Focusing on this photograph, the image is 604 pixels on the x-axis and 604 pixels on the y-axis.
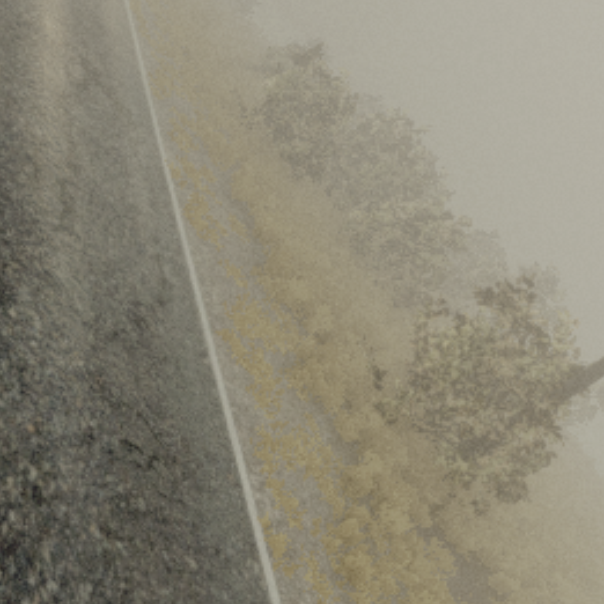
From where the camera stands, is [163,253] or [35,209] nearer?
[35,209]

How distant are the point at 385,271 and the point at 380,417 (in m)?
11.0

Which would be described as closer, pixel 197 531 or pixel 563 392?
pixel 197 531

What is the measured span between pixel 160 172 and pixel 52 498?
8.11 meters

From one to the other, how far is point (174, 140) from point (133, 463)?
32.3ft

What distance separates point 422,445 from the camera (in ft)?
44.1

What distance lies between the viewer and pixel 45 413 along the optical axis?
6.08m

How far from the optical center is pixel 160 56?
19.3 metres

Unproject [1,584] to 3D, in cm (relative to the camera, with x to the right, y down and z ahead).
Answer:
(-196, 182, 467)

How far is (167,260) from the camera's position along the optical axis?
10.4 metres

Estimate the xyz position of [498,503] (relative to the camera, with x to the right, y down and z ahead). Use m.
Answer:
(3.55, 3.69, 14.14)

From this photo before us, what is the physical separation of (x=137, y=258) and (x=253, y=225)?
6.26 metres

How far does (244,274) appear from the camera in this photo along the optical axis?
13.1m

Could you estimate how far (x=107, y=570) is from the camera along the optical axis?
552cm

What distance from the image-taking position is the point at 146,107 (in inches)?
574

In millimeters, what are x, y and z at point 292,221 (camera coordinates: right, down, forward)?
(-294, -1979, 17886)

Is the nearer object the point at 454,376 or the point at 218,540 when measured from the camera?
the point at 218,540

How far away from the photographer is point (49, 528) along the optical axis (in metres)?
5.31

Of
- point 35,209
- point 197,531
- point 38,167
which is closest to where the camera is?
point 197,531

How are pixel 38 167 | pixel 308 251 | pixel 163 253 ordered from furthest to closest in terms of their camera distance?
pixel 308 251 → pixel 163 253 → pixel 38 167

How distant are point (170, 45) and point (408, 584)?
16.5 metres

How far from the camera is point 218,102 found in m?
20.1

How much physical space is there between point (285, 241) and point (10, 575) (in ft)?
38.3
